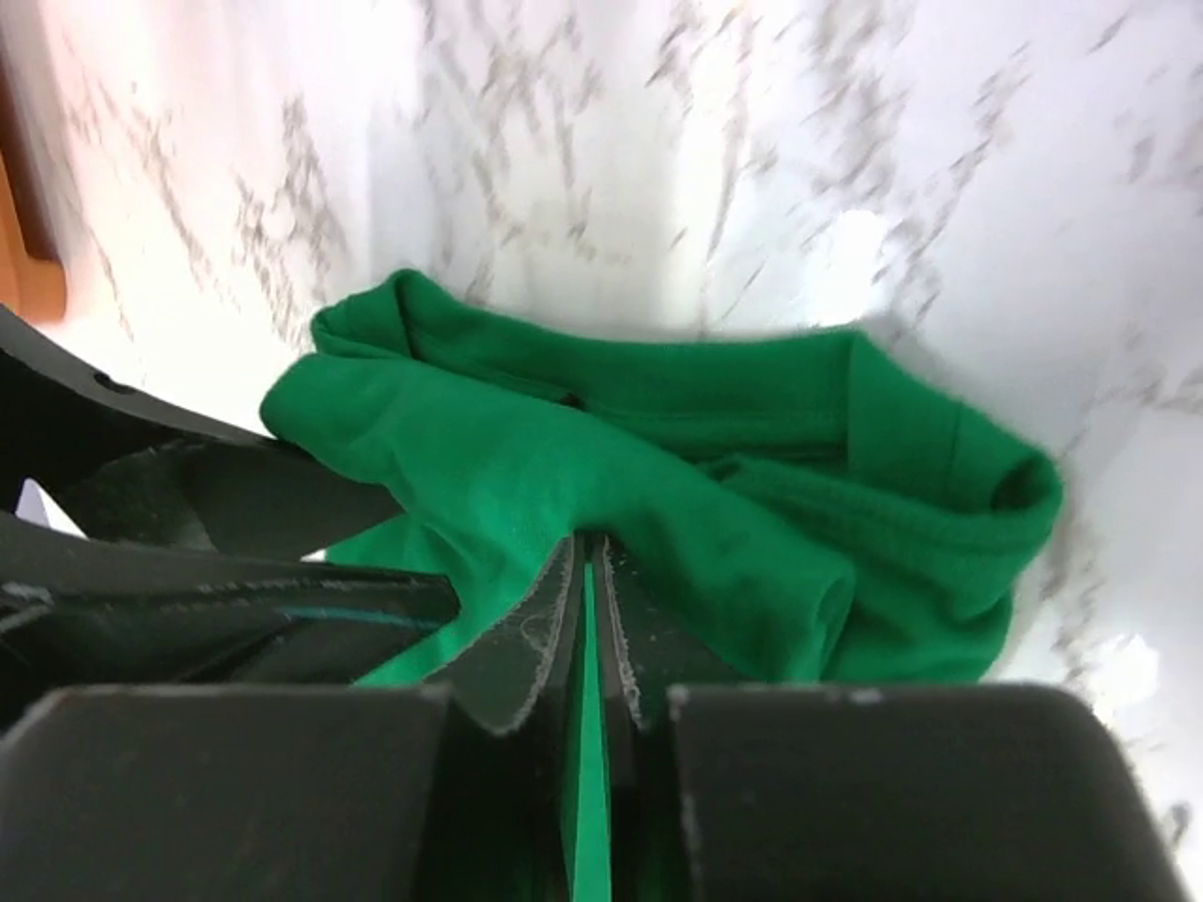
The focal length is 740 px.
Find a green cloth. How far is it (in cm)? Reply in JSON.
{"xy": [833, 517], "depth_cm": 13.9}
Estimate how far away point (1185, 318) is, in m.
0.109
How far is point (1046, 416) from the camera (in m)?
0.124
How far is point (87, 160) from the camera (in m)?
0.332
